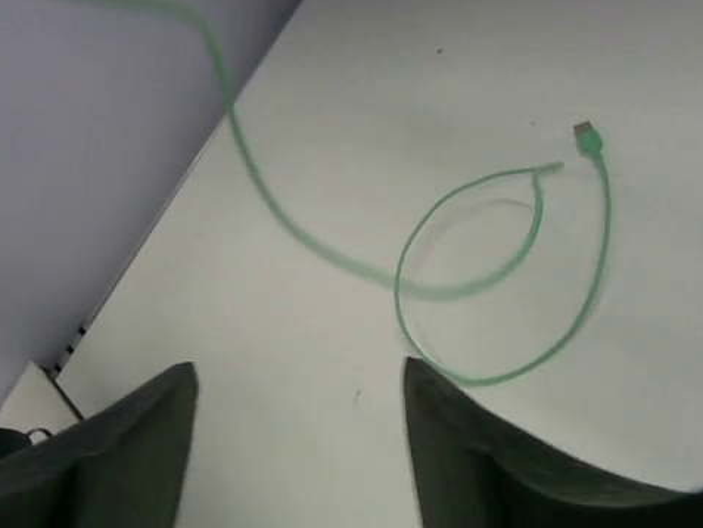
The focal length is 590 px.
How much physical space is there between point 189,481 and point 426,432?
1.490 ft

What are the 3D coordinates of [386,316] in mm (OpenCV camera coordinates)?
(29, 43, 481)

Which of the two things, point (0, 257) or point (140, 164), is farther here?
point (140, 164)

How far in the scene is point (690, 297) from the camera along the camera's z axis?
1.181 feet

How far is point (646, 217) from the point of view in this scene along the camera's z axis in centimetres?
40.0

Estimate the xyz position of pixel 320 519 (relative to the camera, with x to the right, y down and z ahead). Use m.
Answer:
(-0.023, 0.190, 0.421)

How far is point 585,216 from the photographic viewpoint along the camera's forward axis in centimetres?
42.6

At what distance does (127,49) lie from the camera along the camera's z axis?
753 millimetres

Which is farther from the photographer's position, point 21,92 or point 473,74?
point 21,92

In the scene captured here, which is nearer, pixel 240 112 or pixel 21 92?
pixel 21 92

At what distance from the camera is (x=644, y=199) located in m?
0.407

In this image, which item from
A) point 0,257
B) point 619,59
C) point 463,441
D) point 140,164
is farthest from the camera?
point 140,164

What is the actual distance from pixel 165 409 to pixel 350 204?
46.5 cm

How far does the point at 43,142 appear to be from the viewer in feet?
2.348

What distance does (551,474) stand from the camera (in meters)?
0.075

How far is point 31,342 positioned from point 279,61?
20.07 inches

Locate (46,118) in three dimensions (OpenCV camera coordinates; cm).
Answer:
(-38.0, -18.1, 71.1)

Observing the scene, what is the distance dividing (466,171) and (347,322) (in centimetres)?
16.4

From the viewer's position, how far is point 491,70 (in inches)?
21.77

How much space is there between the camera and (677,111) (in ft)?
1.404

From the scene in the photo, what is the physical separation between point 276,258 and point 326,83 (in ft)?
0.776

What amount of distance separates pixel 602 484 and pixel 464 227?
41.8cm

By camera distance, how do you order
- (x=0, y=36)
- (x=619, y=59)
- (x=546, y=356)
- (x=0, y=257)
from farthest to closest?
(x=0, y=257)
(x=0, y=36)
(x=619, y=59)
(x=546, y=356)
